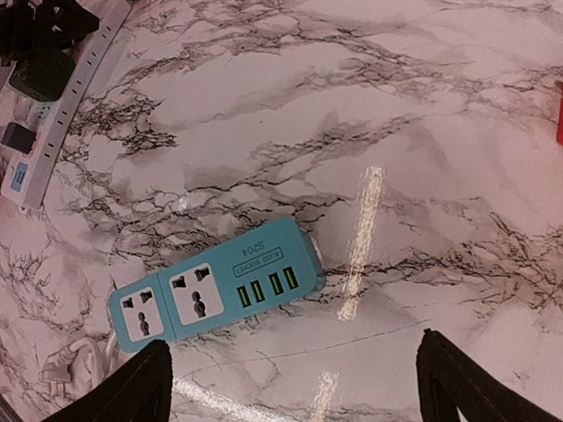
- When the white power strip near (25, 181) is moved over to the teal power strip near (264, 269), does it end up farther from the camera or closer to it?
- closer
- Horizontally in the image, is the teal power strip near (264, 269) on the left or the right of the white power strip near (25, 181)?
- right
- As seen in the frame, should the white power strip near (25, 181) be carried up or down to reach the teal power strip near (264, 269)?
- down
